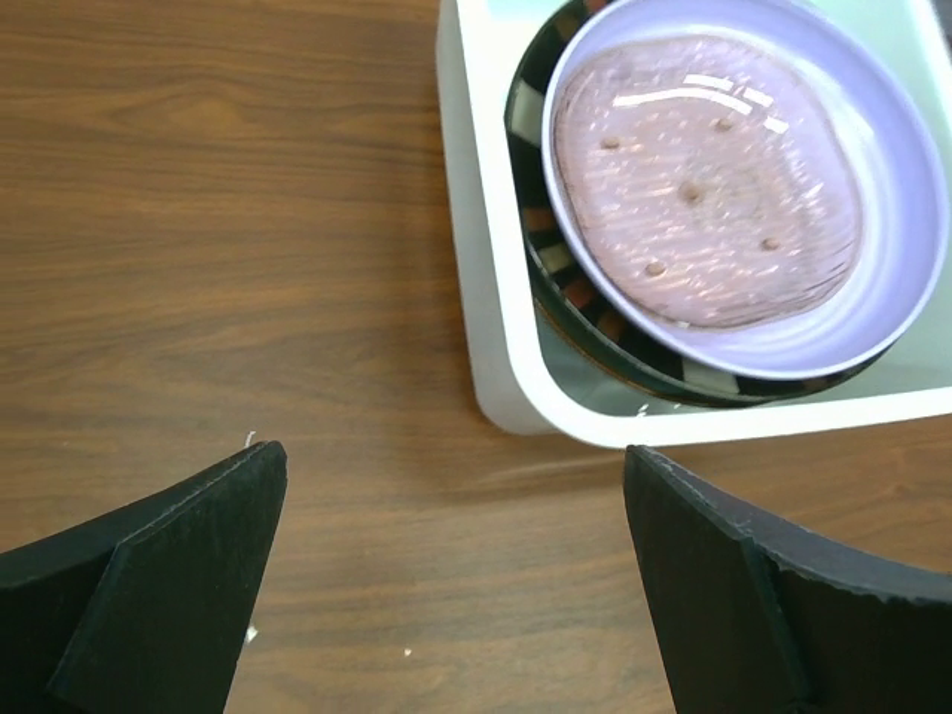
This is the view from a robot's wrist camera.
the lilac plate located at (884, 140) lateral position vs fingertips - 21.0 cm right
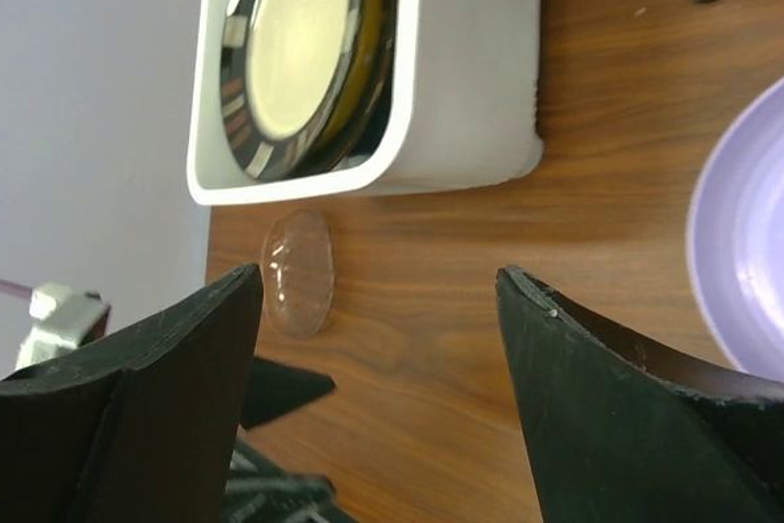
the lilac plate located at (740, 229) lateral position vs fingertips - 19.6 cm right
